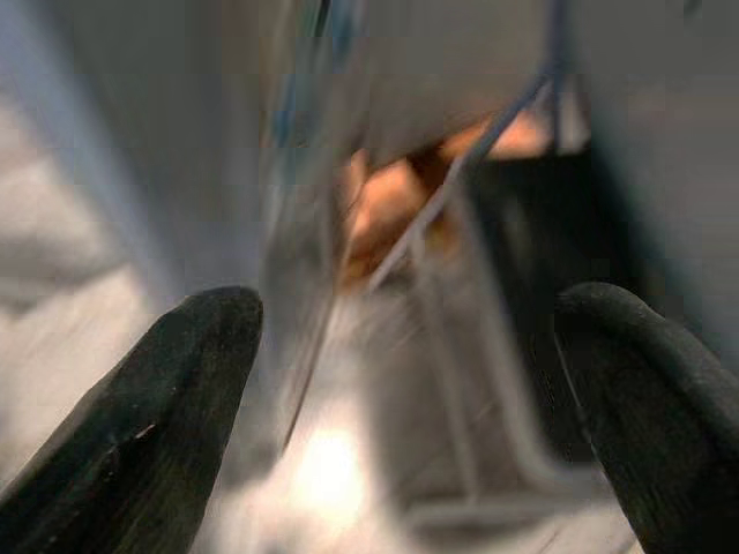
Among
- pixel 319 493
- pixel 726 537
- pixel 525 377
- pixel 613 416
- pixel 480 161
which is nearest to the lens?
pixel 726 537

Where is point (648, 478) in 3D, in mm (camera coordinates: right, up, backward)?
(43, -32, -71)

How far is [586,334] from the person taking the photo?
8.7 cm

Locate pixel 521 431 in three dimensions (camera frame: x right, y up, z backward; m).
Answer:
(0.134, -0.141, -0.407)

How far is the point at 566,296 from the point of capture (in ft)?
0.321

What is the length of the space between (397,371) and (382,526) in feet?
0.802

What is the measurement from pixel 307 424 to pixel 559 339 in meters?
0.710

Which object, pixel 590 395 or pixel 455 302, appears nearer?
pixel 590 395

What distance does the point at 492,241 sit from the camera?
48.6 cm

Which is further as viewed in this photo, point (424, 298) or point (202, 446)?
point (424, 298)

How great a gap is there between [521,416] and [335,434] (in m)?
0.416

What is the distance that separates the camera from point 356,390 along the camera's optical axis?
2.605ft

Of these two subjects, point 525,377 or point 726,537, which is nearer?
point 726,537

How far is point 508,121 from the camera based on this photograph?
0.520 m

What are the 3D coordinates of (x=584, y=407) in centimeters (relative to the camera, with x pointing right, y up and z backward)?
(4.1, -2.6, -8.8)

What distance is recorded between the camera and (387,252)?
82.4 cm

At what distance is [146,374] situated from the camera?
66 mm

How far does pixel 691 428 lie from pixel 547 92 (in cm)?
50.6

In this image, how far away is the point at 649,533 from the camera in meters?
0.070

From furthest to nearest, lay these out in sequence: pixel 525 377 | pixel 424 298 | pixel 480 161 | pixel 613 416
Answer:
pixel 424 298 → pixel 480 161 → pixel 525 377 → pixel 613 416

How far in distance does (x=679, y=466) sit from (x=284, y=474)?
72.7cm

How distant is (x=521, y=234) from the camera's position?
492mm

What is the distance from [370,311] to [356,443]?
0.771ft
